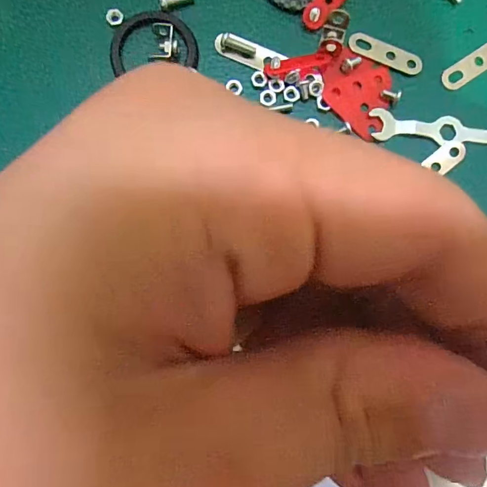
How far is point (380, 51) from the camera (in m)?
0.173
